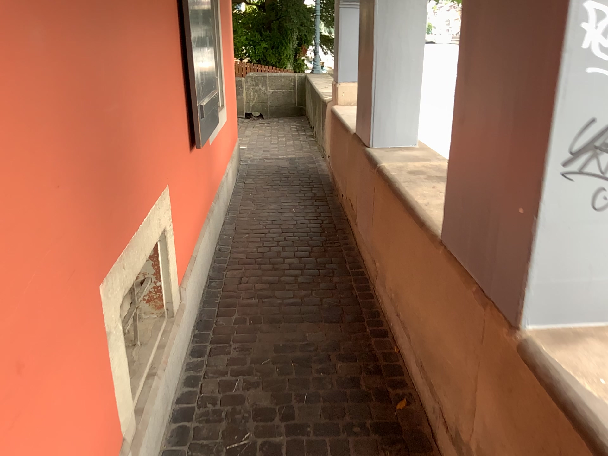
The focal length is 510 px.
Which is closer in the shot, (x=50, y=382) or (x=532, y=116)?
(x=50, y=382)

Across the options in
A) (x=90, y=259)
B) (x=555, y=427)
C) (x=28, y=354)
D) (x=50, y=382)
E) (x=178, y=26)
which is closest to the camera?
(x=28, y=354)

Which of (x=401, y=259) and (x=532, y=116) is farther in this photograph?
(x=401, y=259)

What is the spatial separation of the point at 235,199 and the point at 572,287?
11.9 feet

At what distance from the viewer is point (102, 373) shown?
1.30 m

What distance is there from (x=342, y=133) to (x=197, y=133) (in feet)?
5.48

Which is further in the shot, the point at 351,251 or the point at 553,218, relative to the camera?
the point at 351,251

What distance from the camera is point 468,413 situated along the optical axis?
1.53 meters

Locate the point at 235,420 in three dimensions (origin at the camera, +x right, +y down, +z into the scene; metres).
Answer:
(-0.25, 0.74, 1.94)

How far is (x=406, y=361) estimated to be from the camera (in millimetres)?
2252

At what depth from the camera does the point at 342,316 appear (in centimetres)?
266

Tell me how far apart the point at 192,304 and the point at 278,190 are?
2.42m

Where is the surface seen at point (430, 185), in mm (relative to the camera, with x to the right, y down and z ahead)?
(610, -200, 2354)

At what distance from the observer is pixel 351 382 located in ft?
7.07

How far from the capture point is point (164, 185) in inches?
82.3

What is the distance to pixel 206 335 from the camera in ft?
8.19

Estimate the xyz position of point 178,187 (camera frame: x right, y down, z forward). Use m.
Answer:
(-0.57, -0.19, 2.39)

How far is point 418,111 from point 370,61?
44cm

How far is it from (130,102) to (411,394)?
155 centimetres

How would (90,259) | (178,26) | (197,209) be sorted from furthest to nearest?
(197,209)
(178,26)
(90,259)

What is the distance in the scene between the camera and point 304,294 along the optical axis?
289 centimetres

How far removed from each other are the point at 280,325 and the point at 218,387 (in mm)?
537

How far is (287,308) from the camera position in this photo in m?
2.73
